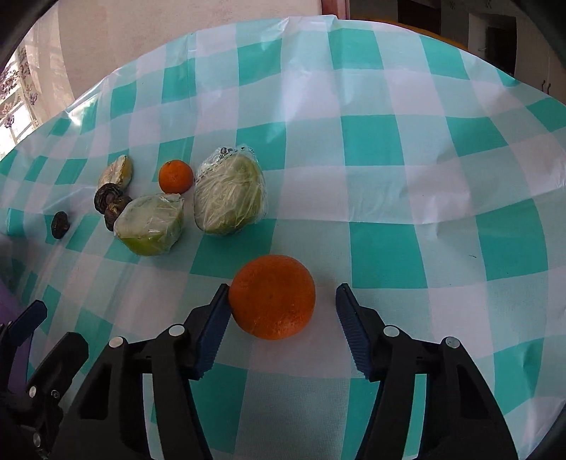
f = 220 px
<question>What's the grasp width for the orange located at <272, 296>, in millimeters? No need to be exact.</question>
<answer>43 mm</answer>
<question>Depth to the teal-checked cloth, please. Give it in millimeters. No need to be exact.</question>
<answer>168 mm</answer>
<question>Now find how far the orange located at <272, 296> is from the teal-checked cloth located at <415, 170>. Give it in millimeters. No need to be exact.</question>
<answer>169 mm</answer>
